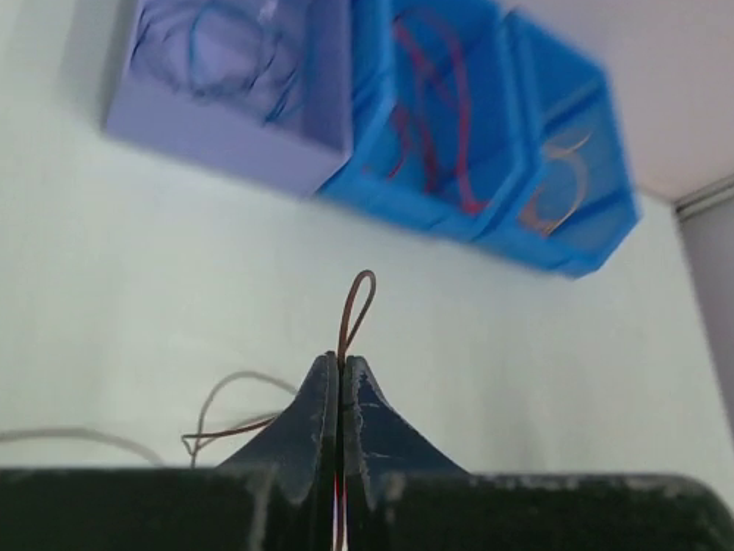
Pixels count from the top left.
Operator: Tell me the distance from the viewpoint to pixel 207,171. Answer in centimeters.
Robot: 44.3 cm
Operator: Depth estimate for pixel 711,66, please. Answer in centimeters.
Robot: 68.1 cm
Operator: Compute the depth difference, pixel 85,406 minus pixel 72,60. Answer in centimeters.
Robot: -7.6 cm
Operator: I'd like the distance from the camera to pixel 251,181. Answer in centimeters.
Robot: 45.9 cm
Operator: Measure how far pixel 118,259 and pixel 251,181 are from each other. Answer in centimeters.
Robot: 12.8 cm
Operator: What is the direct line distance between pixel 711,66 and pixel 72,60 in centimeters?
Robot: 68.0 cm
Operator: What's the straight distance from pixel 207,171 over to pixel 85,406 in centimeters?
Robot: 19.9 cm
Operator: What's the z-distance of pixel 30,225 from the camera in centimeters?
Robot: 35.3 cm
